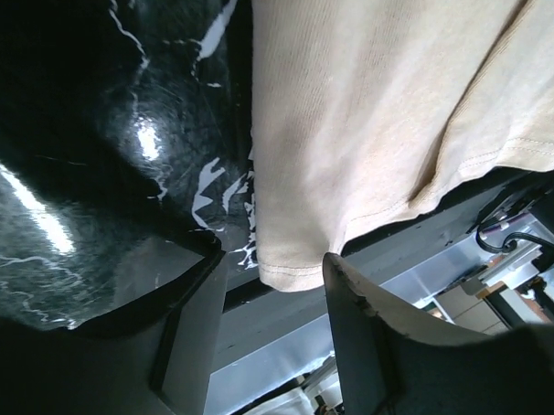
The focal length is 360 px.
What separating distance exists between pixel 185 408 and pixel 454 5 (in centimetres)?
13.0

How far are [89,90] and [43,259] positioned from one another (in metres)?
0.056

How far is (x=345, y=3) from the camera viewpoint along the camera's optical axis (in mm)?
76

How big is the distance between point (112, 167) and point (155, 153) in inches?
0.43

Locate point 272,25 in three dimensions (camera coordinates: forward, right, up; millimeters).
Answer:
(74, -1, 38)

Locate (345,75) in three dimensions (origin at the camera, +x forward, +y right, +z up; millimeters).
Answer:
(90, 17, 33)

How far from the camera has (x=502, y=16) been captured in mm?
114

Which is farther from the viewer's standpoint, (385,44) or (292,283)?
(292,283)

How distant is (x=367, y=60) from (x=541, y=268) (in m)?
1.430

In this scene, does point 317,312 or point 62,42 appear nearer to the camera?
point 62,42

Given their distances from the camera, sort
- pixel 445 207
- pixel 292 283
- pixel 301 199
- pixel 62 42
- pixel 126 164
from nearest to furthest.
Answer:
1. pixel 62 42
2. pixel 126 164
3. pixel 301 199
4. pixel 292 283
5. pixel 445 207

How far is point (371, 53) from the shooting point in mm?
92

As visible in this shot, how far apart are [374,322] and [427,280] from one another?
483mm

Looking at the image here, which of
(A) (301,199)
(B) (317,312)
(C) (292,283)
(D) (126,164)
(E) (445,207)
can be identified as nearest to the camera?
(D) (126,164)

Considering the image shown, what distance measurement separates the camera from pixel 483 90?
0.138 m

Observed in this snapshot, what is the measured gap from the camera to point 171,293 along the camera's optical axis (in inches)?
3.66

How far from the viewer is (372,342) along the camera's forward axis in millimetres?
71

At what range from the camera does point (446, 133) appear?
15.3cm

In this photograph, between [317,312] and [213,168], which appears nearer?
[213,168]

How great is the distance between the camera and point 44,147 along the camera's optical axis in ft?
0.242

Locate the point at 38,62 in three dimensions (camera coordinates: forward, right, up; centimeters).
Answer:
(6.1, -4.1, 2.5)

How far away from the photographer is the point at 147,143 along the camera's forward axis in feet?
0.285

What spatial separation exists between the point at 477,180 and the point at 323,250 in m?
0.195
